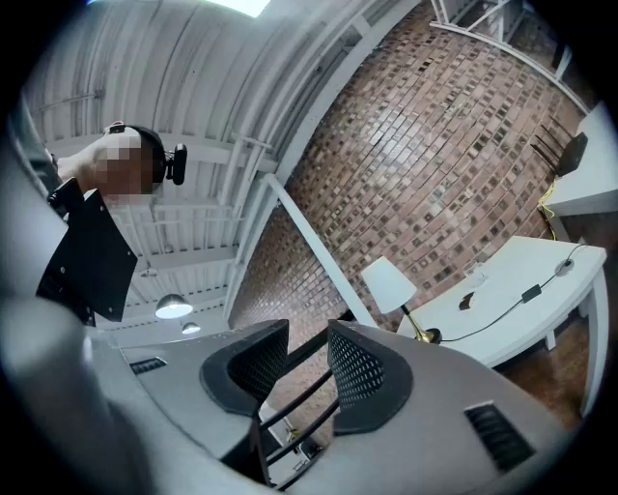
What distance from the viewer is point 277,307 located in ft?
7.21

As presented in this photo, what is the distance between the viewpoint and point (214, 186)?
1.85m

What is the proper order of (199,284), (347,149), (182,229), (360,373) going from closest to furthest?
(360,373)
(347,149)
(182,229)
(199,284)

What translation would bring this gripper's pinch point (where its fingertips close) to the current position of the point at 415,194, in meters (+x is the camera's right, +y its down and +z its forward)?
(0.715, -0.413, 0.709)

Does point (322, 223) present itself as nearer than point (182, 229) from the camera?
Yes

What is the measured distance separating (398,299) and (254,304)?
9.809 feet

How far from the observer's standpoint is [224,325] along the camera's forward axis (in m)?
4.56

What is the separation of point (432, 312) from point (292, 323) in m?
1.78

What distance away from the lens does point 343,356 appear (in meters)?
0.08

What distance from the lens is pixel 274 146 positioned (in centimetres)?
192.1

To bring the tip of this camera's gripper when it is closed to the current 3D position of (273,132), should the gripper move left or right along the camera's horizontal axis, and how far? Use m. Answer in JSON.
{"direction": "left", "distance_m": 0.379}

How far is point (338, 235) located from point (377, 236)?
35.3 cm

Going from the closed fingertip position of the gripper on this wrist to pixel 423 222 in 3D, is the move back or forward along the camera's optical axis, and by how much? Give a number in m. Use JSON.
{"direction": "forward", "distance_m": 0.700}

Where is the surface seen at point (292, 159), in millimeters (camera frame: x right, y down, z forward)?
(-207, -1086, 1597)

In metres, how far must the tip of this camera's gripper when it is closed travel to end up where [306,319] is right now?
1.83

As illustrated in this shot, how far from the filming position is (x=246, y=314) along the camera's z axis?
3.37 metres

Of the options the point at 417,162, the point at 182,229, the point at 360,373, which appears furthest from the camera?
the point at 182,229

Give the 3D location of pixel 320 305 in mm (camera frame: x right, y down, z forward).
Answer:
(119, 626, 1541)

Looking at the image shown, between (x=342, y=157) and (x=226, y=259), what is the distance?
290.2 cm

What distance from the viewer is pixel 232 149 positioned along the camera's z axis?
1.40 m

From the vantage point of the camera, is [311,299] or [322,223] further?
[311,299]

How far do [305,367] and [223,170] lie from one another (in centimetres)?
316.0

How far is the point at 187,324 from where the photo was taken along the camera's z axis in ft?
11.50

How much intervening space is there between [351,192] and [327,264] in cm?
62.8

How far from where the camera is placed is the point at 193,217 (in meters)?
1.98

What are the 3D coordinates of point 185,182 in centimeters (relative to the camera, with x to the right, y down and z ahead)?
(-167.4, -90.6, 153.4)
